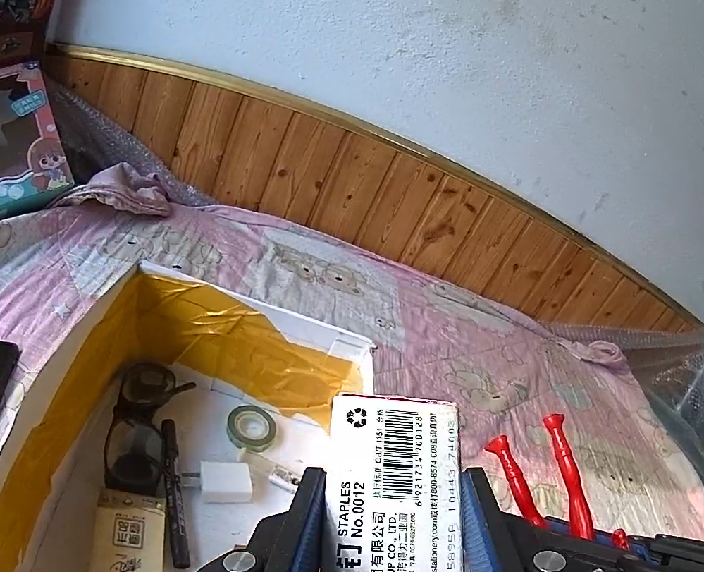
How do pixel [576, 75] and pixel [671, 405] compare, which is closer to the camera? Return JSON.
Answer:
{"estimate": "pixel [576, 75]"}
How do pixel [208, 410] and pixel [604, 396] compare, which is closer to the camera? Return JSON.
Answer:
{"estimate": "pixel [208, 410]"}
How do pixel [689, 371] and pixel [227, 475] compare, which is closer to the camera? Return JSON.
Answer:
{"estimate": "pixel [227, 475]"}
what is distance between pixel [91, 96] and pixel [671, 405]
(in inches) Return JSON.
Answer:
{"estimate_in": 59.9}
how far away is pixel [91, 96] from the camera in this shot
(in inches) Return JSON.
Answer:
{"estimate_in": 25.1}
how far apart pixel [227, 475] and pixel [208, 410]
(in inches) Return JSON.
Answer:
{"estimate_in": 3.4}
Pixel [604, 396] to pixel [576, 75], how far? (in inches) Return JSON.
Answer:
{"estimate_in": 25.0}
